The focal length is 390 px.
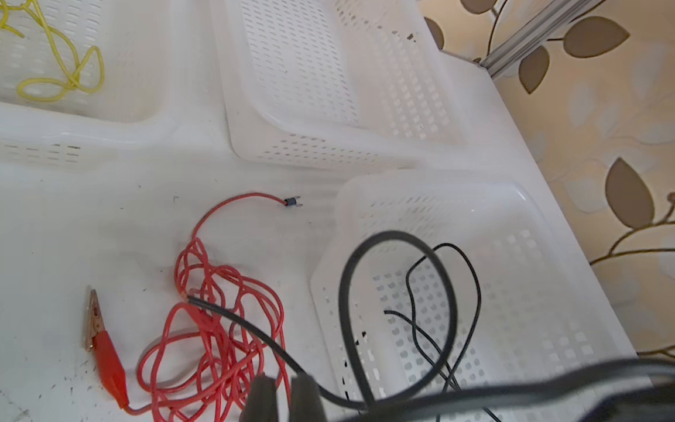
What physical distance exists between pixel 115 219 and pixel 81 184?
0.034 m

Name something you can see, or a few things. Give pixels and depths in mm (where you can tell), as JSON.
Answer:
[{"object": "black cable", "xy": [392, 233]}, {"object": "red alligator clip", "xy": [107, 353], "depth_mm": 228}]

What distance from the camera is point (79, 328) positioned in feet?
0.753

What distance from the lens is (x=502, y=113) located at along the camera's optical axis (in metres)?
0.766

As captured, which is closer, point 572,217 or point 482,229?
point 482,229

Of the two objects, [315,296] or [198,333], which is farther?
[315,296]

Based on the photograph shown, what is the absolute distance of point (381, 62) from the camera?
48.6cm

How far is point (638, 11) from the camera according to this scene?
2.294 feet

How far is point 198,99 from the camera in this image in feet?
1.160

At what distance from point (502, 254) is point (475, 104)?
364mm

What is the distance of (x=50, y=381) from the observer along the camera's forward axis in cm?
21.2

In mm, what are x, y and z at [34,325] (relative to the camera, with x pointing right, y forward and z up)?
(-181, 216, -64)

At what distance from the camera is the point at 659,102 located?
2.248ft

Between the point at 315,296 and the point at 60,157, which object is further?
the point at 315,296

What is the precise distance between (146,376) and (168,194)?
124mm

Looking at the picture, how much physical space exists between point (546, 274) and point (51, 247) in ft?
1.374

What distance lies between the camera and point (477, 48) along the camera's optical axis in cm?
81.7

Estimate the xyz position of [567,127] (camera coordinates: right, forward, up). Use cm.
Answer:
(41.9, 78.2, 15.0)
